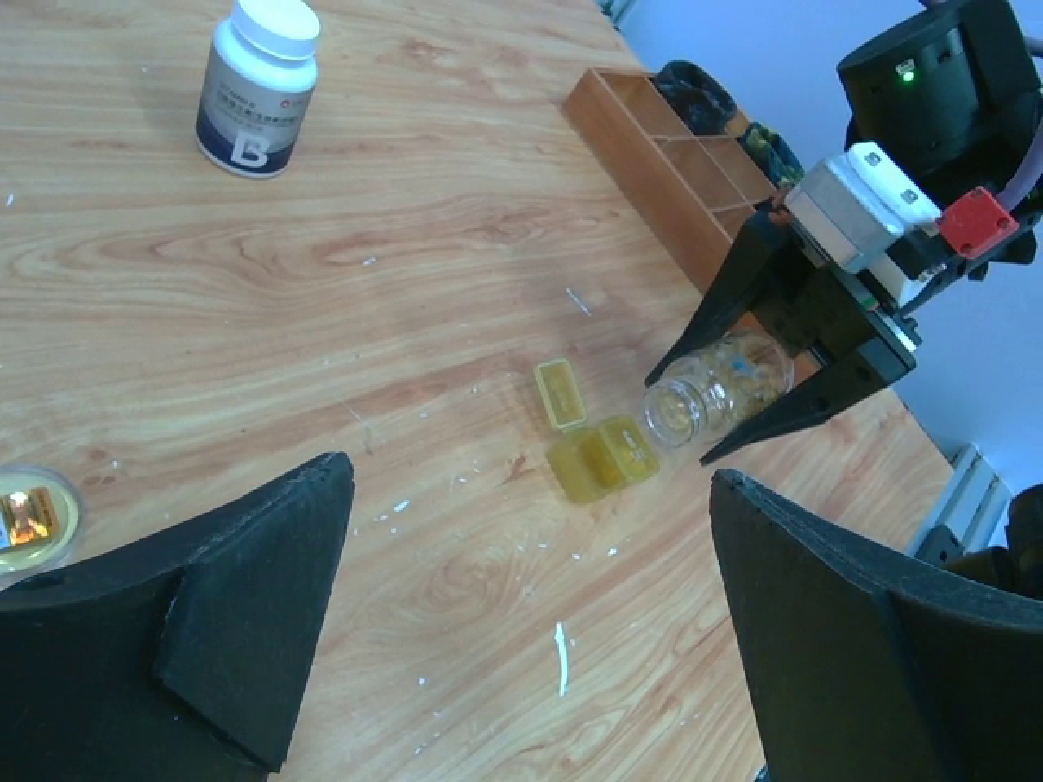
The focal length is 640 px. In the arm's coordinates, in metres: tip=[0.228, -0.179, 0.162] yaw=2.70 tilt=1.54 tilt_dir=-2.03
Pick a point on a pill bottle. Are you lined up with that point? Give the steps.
Pill bottle: at (263, 69)
Going straight down, the gripper lands at: (336, 645)
Offset right in the image: about -0.110 m
Offset up in the image: about 0.235 m
Image right, in the arm's axes = (cos(yaw), sin(yaw)) = (cos(2.70), sin(2.70)) = (-0.904, 0.427)
Image up, in the arm's axes = (-sin(yaw), cos(yaw)) = (-0.427, -0.904)
Move = offset right * image right + offset up * image up = -0.110 * (-0.904, 0.427) + 0.235 * (-0.427, -0.904) = (-0.001, -0.259) m
Target = tip + move = (0.228, -0.179) + (-0.001, -0.259) = (0.227, -0.438) m
Distance to move = sqrt((-0.001)^2 + (-0.259)^2) = 0.259 m
Lined up (within 0.02 m)? 0.259 >= 0.02, so no
